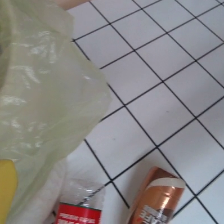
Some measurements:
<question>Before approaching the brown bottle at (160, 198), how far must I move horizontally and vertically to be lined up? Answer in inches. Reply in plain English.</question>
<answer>2.0 inches to the right and 7.8 inches down, roughly.</answer>
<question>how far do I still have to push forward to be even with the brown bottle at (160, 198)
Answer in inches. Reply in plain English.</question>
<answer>About 5.4 inches, forward only.</answer>
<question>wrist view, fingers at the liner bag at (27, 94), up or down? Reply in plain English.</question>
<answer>Head up to aim at the liner bag at (27, 94).</answer>
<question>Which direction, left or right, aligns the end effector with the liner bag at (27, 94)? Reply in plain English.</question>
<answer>My answer: left.</answer>
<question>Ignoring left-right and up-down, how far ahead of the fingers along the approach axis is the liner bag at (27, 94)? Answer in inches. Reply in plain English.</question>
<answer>1.3 inches more.</answer>
